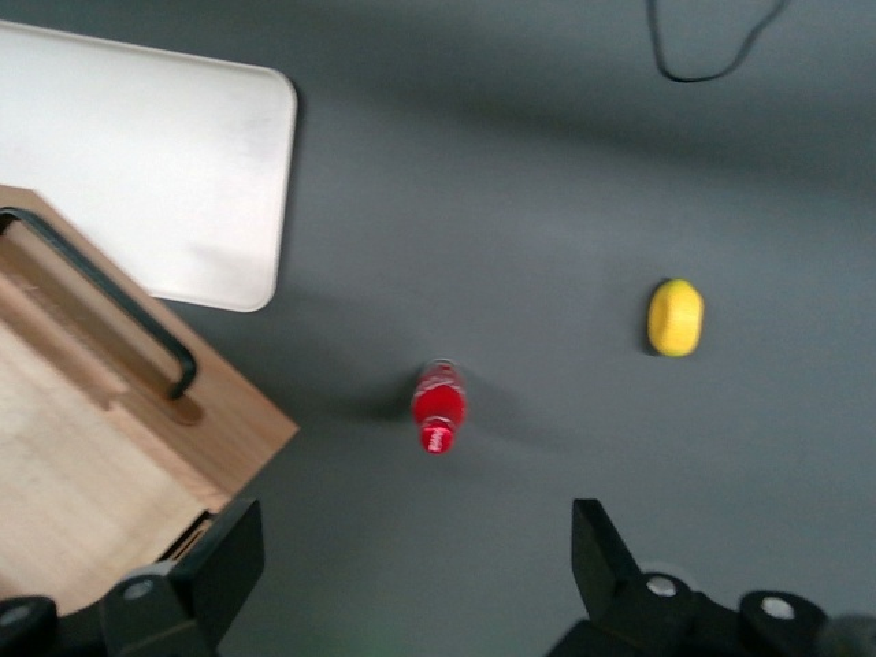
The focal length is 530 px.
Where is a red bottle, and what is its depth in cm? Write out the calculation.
Position in the image: (440, 396)
Opposite edges: (412, 407), (466, 407)
Size in pixels = 466 − 412 = 54 px
Physical size ≈ 5.2 cm
Distance = focal length × physical size ÷ size in pixels = 530 × 5.2 ÷ 54 = 51.0 cm
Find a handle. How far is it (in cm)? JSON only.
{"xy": [34, 222], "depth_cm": 33.9}
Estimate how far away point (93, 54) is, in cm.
57.5
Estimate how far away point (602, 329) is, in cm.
62.1
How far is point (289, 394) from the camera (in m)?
0.64
